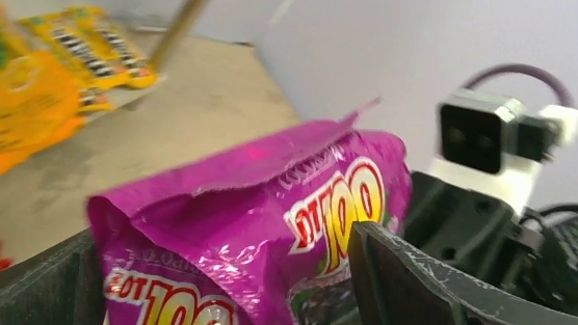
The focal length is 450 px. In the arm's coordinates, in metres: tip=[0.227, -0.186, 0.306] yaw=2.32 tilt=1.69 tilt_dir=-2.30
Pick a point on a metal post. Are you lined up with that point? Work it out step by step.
Metal post: at (188, 11)
Spot straight below the gripper: (234, 232)
Error right in the picture ≈ -0.011 m
Error up in the picture ≈ 0.414 m
Picture right, in the arm's axes = (cos(yaw), sin(yaw)) = (cos(2.32), sin(2.32)) = (-0.681, 0.732)
Picture up, in the arm's axes = (-sin(yaw), cos(yaw)) = (-0.732, -0.681)
Move = error right · picture right + error up · picture up = -0.011 · (-0.681, 0.732) + 0.414 · (-0.732, -0.681) = (-0.296, -0.290) m
Target = tip + move = (0.227, -0.186) + (-0.296, -0.290) = (-0.069, -0.476) m
Length of the move = √((-0.296)² + (-0.290)²) = 0.414 m
Lined up (within 0.02 m)? 0.414 ≥ 0.02, so no
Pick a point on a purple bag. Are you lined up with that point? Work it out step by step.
Purple bag: at (222, 233)
Spot straight below the gripper: (234, 232)
Error right in the picture ≈ -0.017 m
Error up in the picture ≈ -0.026 m
Picture right, in the arm's axes = (cos(yaw), sin(yaw)) = (cos(2.32), sin(2.32)) = (-0.681, 0.732)
Picture up, in the arm's axes = (-sin(yaw), cos(yaw)) = (-0.732, -0.681)
Move = error right · picture right + error up · picture up = -0.017 · (-0.681, 0.732) + (-0.026) · (-0.732, -0.681) = (0.031, 0.005) m
Target = tip + move = (0.227, -0.186) + (0.031, 0.005) = (0.258, -0.181) m
Length of the move = √(0.031² + 0.005²) = 0.031 m
Lined up (within 0.02 m)? 0.031 ≥ 0.02, so no
